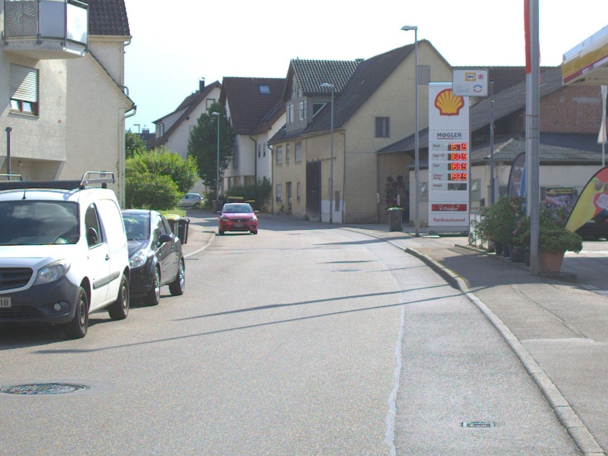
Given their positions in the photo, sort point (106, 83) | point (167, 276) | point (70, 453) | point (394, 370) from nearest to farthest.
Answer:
point (70, 453)
point (394, 370)
point (167, 276)
point (106, 83)

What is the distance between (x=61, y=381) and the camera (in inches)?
504

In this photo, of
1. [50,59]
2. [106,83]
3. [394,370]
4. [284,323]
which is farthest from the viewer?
[106,83]

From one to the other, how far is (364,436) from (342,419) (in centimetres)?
83

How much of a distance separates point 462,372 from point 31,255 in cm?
561

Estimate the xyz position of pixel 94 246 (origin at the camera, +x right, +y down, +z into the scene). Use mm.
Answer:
(-2481, 215, 17255)

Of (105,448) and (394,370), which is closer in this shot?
(105,448)

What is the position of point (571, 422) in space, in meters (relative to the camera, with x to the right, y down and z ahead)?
(1.87, 1.35, 10.30)

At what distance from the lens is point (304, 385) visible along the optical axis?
12563mm

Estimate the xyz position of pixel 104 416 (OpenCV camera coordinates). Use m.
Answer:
(-1.44, 1.36, 10.55)

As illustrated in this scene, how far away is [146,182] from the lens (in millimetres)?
65944

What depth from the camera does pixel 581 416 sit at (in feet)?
34.5

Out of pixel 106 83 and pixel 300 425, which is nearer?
pixel 300 425

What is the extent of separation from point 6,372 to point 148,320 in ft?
19.9

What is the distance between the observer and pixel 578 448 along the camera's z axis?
927 cm

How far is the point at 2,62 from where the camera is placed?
38691mm

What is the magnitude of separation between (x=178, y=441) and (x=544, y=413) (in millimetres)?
2922

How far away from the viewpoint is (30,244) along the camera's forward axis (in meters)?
17.3

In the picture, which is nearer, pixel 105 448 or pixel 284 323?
pixel 105 448

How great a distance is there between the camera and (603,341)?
15715 millimetres

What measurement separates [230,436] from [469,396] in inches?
105

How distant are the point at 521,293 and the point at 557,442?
14.2m

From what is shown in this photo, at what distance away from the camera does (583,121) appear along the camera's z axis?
76518 mm
